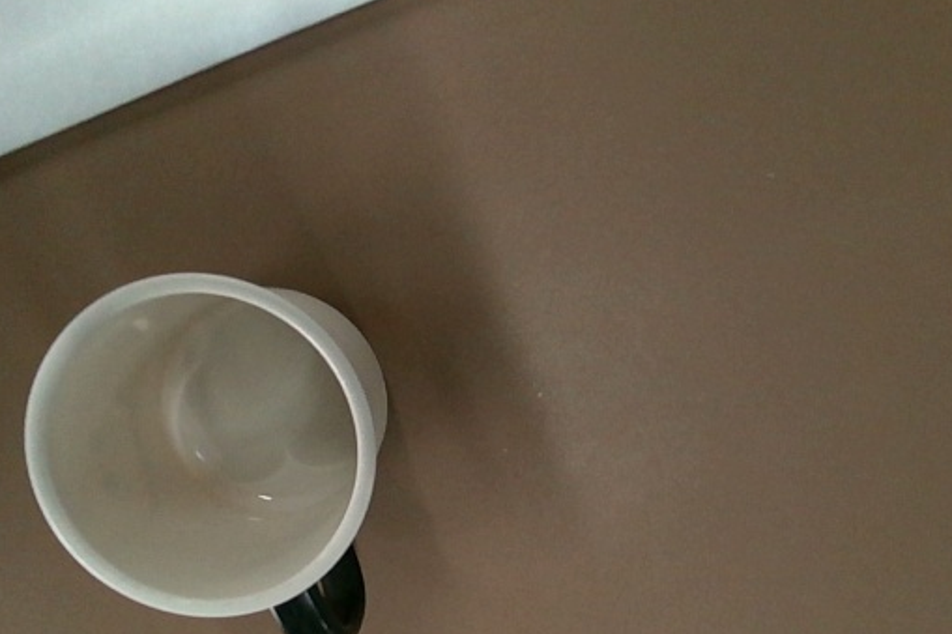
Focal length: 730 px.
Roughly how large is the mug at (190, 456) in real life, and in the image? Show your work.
Physical size ≈ 9.7 cm
Opposite edges: (25, 437), (372, 477)
Apparent size = √((372 − 25)² + (477 − 437)²) = 349 px
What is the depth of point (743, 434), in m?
0.284
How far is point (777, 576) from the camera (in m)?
0.293
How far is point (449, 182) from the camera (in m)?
0.268
